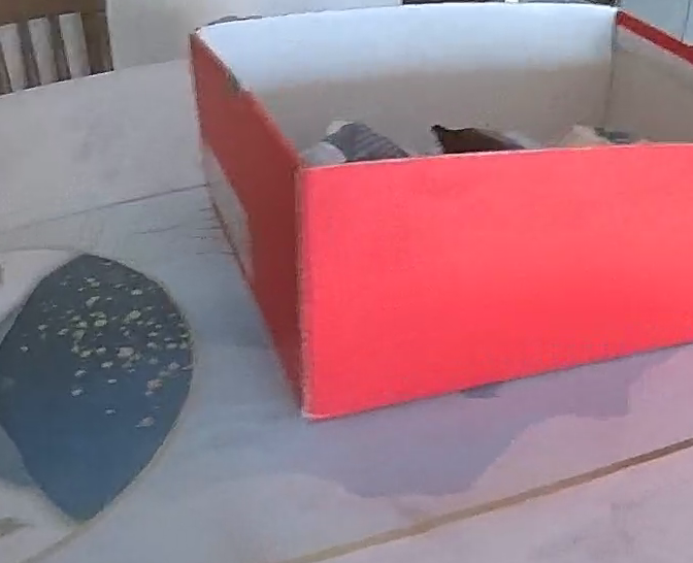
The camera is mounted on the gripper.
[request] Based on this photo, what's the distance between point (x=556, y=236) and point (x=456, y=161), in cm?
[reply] About 5.8 centimeters
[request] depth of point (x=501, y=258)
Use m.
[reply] About 0.282 meters
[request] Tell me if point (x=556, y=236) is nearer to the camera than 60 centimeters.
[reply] Yes
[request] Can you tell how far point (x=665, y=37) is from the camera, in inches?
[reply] About 17.0 inches
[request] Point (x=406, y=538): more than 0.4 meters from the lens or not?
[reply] No
